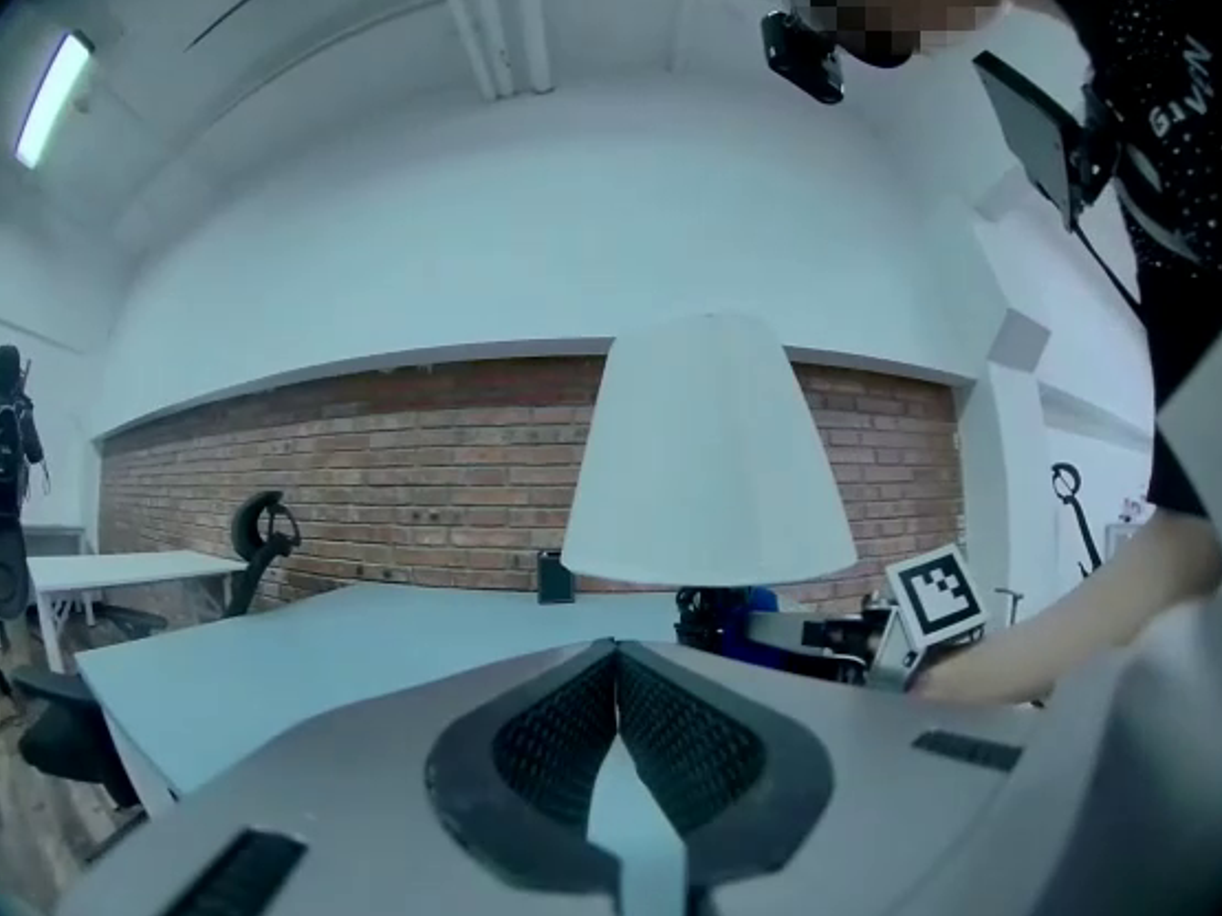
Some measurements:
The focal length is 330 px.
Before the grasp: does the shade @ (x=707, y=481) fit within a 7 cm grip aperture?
no
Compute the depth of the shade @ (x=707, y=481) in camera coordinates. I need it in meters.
It's 0.179 m away.
